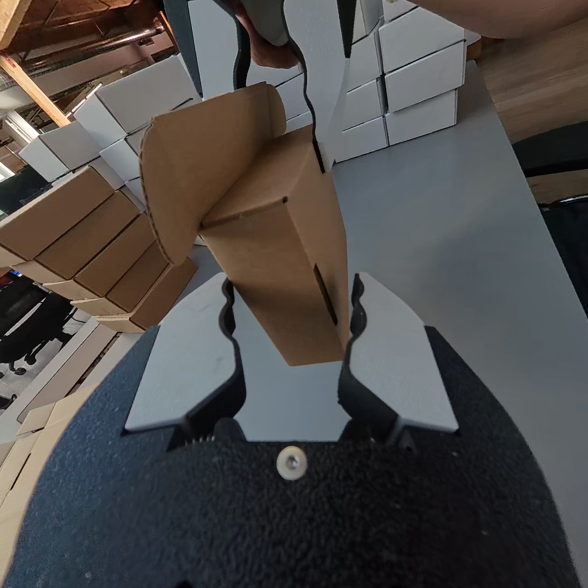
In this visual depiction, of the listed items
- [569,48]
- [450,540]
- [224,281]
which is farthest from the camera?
[569,48]

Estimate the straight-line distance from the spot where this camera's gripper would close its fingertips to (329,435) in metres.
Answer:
0.134

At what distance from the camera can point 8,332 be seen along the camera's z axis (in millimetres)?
1619

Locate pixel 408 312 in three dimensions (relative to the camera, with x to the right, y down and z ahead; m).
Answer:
(0.044, 0.007, 0.096)

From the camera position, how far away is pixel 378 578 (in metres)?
0.036

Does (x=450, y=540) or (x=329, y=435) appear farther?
(x=329, y=435)

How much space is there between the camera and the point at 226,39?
0.135m

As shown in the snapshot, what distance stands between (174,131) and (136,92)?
1.318ft

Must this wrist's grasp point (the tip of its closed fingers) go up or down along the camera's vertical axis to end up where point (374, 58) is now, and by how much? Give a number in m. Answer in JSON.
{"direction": "up", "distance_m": 0.352}

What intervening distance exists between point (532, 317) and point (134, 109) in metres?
0.529

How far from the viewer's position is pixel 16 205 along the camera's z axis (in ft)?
9.542

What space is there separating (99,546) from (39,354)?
3334 millimetres

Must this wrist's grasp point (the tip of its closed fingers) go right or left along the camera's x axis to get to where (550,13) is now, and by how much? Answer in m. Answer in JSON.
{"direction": "right", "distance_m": 0.222}

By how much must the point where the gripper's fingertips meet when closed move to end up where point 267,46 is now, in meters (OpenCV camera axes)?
(-0.018, -0.161, 0.028)

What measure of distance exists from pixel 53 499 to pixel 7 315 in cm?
230.3

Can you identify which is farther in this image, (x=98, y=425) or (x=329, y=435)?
(x=329, y=435)

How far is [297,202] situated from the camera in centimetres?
10.0

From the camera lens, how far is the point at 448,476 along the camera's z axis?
0.050 metres

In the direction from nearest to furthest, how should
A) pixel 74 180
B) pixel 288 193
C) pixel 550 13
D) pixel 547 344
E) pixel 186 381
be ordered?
pixel 186 381, pixel 288 193, pixel 547 344, pixel 550 13, pixel 74 180

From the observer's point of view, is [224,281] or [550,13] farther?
[550,13]

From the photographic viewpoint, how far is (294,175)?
0.349 feet

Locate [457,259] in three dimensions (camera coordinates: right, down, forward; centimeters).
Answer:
(16.4, -3.5, 24.8)

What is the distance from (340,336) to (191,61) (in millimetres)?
179

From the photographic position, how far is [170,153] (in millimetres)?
86

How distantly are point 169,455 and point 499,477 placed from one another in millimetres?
67

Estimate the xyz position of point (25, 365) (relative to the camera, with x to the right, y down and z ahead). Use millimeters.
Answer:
(-2521, 674, 2314)

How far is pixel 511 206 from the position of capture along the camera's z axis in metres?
0.261
